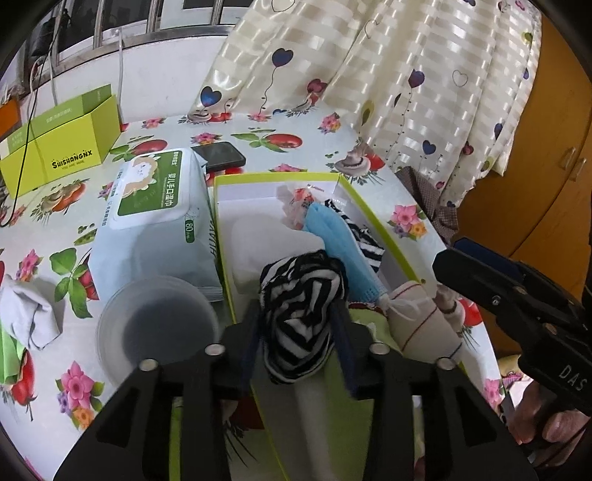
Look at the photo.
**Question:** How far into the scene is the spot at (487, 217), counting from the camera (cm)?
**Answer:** 63.1 cm

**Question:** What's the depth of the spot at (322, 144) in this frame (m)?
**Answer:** 0.382 m

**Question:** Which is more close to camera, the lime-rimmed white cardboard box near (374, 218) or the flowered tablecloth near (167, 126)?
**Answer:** The lime-rimmed white cardboard box

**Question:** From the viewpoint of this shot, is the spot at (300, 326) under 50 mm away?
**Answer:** Nope

